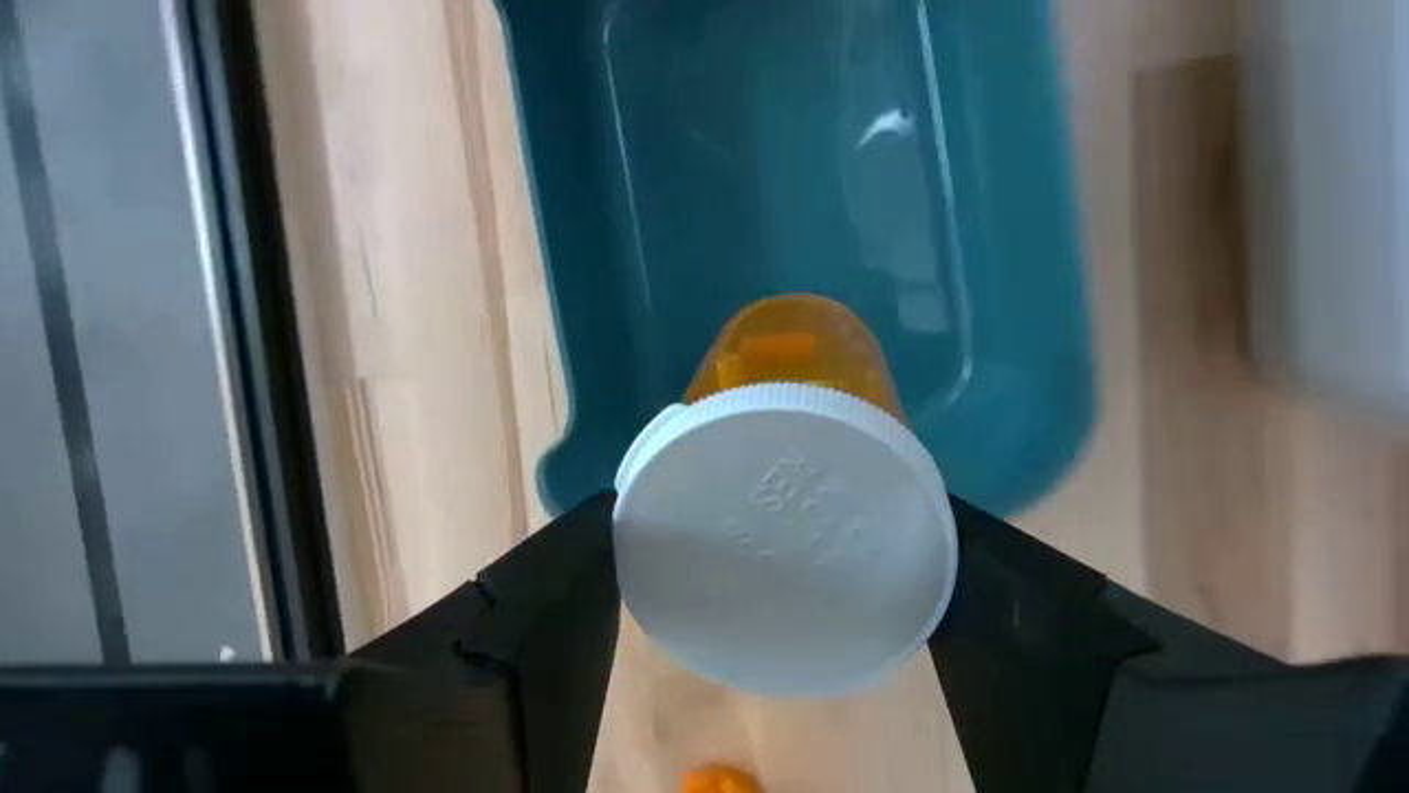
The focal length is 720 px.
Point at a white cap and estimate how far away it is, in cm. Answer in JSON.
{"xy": [784, 518], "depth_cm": 8.9}
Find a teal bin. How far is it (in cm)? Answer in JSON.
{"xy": [784, 144], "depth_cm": 24.2}
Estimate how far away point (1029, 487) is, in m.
0.178
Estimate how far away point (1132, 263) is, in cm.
22.6
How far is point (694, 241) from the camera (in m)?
0.253
